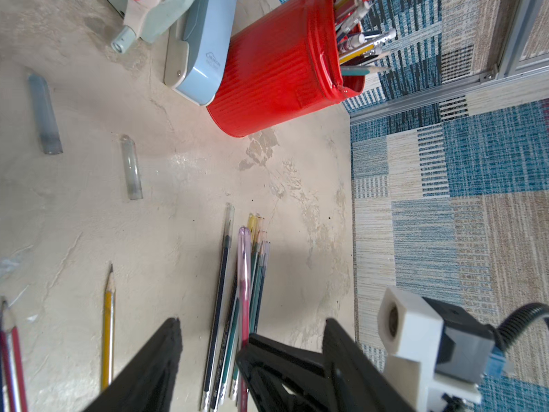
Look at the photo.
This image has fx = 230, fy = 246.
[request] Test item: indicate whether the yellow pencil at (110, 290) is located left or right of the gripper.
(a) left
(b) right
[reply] a
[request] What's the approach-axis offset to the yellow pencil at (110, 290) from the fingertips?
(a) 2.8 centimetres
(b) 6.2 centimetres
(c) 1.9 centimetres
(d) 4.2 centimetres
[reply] b
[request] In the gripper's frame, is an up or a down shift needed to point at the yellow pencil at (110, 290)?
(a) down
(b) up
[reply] a
